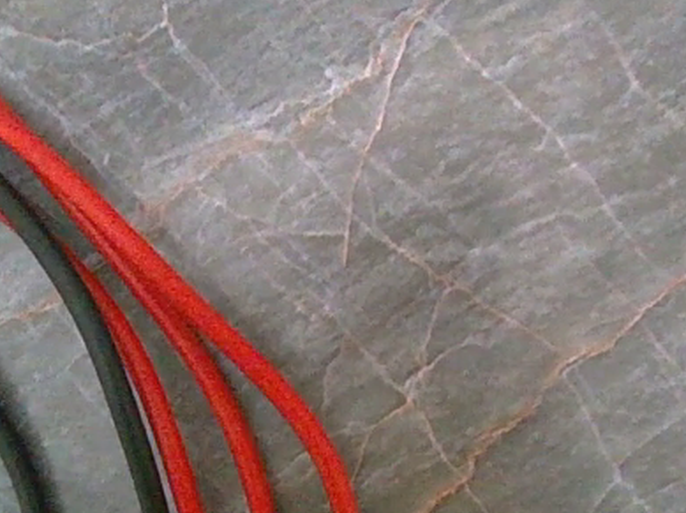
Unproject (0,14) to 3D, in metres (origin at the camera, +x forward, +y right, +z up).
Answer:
(0.095, -0.046, 0.032)

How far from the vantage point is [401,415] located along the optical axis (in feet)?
0.30

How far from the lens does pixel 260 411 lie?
0.09 meters

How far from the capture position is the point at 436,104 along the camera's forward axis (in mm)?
91

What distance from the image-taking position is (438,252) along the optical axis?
9.1 cm

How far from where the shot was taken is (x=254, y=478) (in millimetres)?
90

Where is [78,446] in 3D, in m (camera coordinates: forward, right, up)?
(0.094, -0.036, -0.026)

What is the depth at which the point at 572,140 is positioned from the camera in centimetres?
9.0

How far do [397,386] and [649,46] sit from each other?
0.06 m

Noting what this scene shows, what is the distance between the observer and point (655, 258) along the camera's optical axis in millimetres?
89

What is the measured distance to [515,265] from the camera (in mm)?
90

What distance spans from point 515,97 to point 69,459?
0.254 feet

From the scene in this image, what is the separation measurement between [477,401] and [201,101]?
5.4cm

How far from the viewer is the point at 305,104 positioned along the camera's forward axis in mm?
92

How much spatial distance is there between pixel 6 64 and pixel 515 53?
6.7 cm

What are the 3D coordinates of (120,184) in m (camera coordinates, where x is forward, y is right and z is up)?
(0.094, -0.030, 0.010)
